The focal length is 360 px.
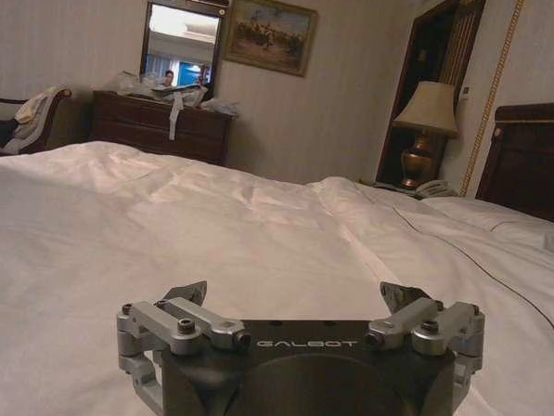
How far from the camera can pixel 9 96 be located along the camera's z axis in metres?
3.40

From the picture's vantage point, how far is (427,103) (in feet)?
7.70

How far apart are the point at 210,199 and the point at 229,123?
87.02 inches

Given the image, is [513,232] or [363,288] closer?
[363,288]

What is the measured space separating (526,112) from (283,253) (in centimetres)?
171.1

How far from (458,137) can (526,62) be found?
24.28 inches

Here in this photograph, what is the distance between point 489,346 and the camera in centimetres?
44.8

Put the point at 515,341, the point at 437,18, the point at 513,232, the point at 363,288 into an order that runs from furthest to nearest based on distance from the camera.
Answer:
1. the point at 437,18
2. the point at 513,232
3. the point at 363,288
4. the point at 515,341

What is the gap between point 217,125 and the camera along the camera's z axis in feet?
10.33

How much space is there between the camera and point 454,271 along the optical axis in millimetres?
639

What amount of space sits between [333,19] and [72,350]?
3.77 meters

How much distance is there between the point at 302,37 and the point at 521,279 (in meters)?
3.37

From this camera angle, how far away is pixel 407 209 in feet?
4.35

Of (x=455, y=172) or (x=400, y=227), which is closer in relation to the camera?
(x=400, y=227)

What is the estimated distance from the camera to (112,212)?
76.7 cm

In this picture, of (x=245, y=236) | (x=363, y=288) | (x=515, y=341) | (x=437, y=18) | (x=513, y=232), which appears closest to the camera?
(x=515, y=341)

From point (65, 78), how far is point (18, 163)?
114.99 inches

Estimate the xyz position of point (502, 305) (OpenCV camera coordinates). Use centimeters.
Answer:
(33.8, 14.5, 54.1)

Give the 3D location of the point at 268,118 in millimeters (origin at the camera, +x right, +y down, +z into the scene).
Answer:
(-85, -902, 3646)

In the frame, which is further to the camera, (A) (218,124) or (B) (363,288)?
(A) (218,124)

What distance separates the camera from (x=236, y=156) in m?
3.70

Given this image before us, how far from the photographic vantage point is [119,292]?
0.49 meters

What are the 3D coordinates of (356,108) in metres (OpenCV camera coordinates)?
(0.813, -1.021, 3.695)
